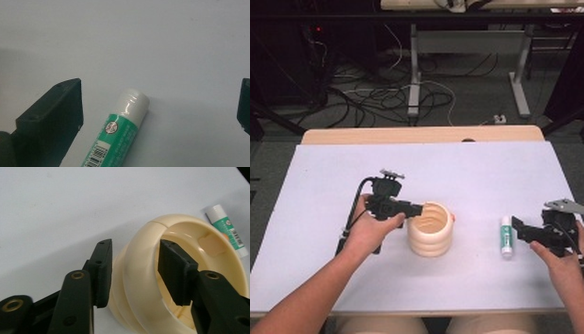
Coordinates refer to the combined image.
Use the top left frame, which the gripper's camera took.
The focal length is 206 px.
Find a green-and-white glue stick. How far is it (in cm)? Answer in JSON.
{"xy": [113, 148], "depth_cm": 14.1}
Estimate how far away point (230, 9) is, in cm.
24.9
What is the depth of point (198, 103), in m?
0.179
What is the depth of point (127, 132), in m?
0.149
